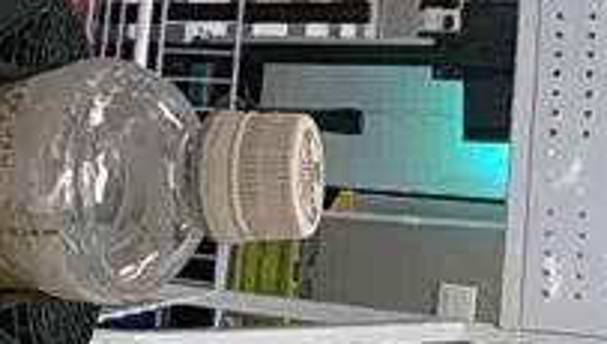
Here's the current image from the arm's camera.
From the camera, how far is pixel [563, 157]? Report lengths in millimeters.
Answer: 508 millimeters
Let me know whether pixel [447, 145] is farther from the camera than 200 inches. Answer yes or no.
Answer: no
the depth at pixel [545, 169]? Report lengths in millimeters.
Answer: 510 millimeters
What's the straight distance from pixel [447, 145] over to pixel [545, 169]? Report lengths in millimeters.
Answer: 1717 millimeters
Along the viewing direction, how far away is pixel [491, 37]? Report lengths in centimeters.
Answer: 143.2 centimeters
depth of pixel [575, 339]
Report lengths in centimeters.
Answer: 49.0 centimeters
